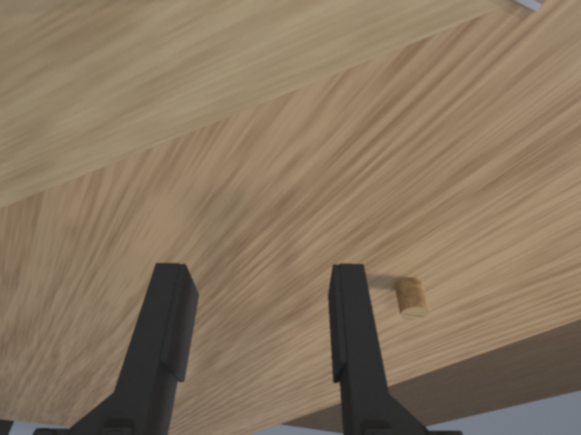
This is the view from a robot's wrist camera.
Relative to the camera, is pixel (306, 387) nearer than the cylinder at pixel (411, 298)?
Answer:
no
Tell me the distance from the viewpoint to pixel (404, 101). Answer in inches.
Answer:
approximately 7.1 inches
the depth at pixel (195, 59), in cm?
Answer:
approximately 16.4 centimetres
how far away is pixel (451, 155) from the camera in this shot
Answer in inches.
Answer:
approximately 8.1 inches
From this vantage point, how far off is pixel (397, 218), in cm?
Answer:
approximately 24.7 centimetres
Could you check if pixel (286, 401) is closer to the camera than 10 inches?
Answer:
no
